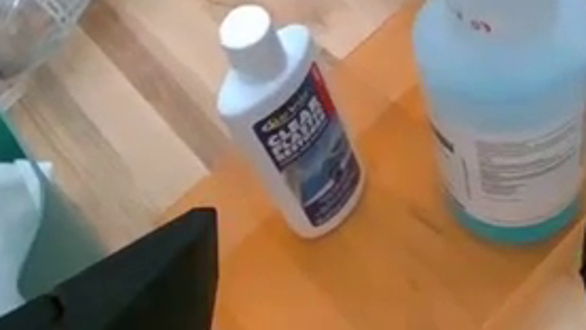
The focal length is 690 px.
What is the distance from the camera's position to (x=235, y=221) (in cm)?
48.5

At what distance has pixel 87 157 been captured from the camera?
55.6 centimetres

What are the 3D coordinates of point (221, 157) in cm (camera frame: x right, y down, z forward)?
(-5.3, -0.6, 51.9)

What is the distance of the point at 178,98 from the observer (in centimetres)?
56.1

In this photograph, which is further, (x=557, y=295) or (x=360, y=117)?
(x=360, y=117)

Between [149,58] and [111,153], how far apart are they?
9.6 cm

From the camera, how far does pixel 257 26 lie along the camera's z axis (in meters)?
0.323

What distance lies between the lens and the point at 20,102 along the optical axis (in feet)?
2.009

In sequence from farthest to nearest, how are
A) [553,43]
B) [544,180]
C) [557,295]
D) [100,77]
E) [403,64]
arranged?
1. [100,77]
2. [403,64]
3. [557,295]
4. [544,180]
5. [553,43]

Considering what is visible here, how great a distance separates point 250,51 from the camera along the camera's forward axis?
324 millimetres

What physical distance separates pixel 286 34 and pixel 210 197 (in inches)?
7.28

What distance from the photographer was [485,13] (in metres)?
0.278

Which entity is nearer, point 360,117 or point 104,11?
point 360,117

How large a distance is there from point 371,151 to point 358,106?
0.035 m

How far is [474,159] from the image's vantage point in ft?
1.130

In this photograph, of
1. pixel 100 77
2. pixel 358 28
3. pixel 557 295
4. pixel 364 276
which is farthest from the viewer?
pixel 100 77

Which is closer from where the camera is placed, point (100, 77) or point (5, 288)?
point (5, 288)

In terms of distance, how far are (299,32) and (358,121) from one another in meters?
0.150

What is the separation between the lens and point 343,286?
438 mm

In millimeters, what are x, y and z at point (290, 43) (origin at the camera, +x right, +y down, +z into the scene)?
(-1, -63, 349)

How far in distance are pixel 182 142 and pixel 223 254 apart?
106 millimetres

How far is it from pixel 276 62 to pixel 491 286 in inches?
7.59

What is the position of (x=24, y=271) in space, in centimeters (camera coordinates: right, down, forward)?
(-14.5, 5.7, 38.7)
